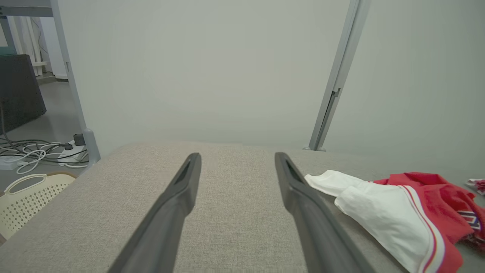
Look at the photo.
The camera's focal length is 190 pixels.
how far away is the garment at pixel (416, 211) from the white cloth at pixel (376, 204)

Straight line: 63 millimeters.

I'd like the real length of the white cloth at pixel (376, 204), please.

Around 183 millimeters long.

